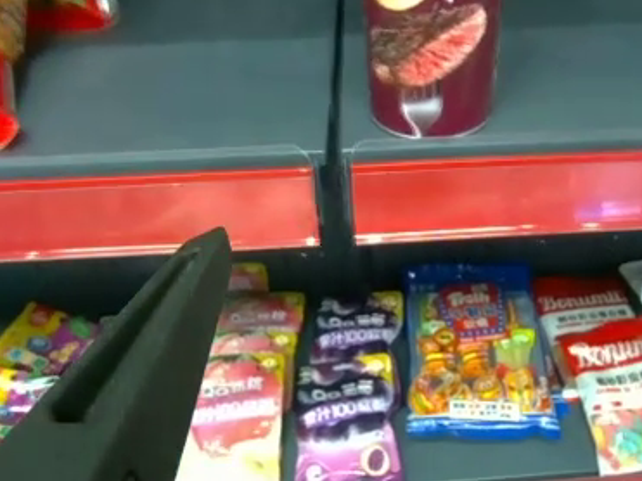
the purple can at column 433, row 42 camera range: 9.9 inches
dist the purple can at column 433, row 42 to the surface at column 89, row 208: 7.2 inches
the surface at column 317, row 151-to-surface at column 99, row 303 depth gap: 19.9 inches
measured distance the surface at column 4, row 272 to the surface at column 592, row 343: 28.6 inches
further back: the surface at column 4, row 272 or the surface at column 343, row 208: The surface at column 4, row 272
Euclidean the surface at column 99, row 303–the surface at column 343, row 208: 23.4 inches
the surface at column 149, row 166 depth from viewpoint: 11.7 inches
